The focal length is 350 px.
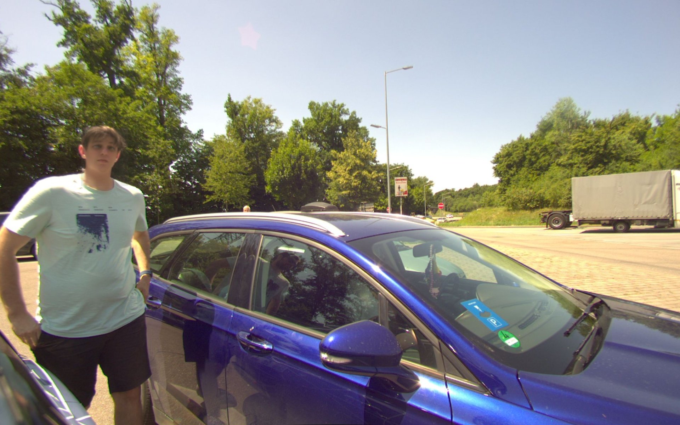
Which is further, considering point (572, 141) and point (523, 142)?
point (523, 142)

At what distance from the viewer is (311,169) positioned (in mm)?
34950

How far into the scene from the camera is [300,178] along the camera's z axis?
34.8 m

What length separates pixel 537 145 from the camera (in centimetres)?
4663

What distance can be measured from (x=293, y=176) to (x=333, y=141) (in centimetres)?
3831

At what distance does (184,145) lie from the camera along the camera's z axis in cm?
4027

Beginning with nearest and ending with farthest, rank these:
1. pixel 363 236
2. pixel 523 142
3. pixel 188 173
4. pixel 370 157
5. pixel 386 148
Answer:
pixel 363 236
pixel 370 157
pixel 386 148
pixel 188 173
pixel 523 142

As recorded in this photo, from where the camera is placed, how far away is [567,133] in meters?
42.9

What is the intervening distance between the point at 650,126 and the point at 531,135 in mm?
12400

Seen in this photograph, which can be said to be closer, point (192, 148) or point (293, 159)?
point (293, 159)

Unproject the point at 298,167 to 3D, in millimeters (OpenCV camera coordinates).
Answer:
(-3611, -4212, 34738)

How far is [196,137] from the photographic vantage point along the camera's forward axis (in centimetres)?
4273

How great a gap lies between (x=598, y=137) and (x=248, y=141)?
38.5 meters

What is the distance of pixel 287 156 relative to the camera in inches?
1393

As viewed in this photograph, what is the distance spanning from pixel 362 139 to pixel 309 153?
1272cm

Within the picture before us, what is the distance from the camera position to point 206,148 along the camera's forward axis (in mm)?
41960

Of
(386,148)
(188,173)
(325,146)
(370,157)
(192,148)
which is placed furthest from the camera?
(325,146)

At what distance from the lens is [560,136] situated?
1725 inches

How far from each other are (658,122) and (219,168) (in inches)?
1764

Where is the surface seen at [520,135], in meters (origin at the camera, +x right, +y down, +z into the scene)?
(25.19, -10.01, 48.01)

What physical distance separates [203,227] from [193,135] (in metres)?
45.2

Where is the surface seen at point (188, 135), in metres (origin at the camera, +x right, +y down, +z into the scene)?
(-17.69, -8.93, 42.89)

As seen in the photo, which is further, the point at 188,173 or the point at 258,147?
the point at 258,147
